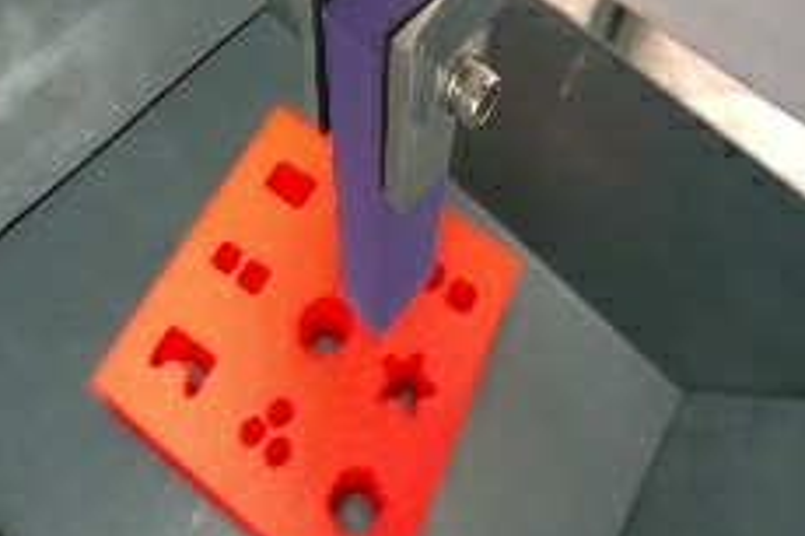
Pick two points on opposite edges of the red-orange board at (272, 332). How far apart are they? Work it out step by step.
Actual span ≈ 23.0 cm
Edges: (168, 263), (450, 451)
Apparent span = √((450 - 168)² + (451 - 263)²) = 339 px
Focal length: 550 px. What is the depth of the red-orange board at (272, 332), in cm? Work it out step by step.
Depth = focal length · actual span / apparent span = 550 · 23.0 / 339 = 37.3 cm
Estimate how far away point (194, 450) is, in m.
0.358
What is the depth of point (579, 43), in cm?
39.5
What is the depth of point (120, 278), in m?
0.464
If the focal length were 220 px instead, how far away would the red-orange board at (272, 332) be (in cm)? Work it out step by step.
Depth = focal length · actual span / apparent span = 220 · 23.0 / 339 = 14.9 cm
